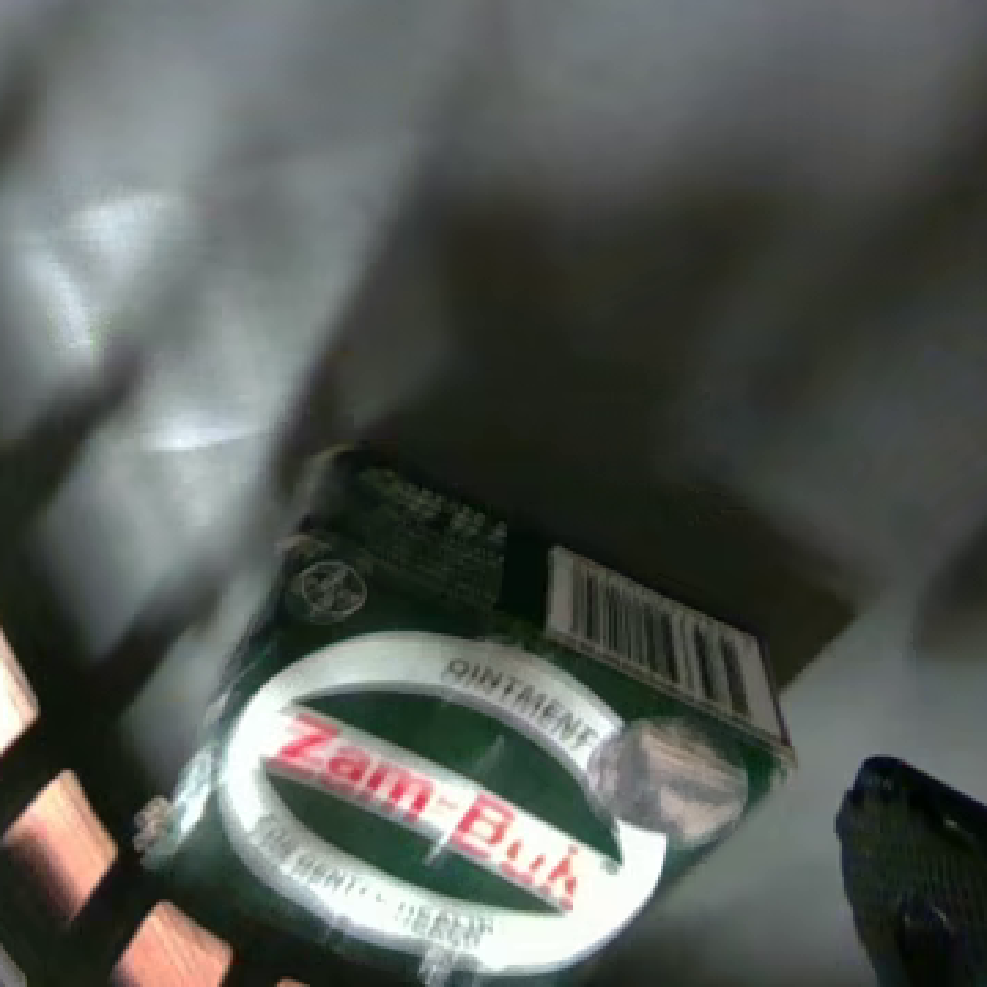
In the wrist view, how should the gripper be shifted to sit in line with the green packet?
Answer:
0.5in to the right / 0.1in up
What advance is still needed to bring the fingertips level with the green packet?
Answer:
0.4in
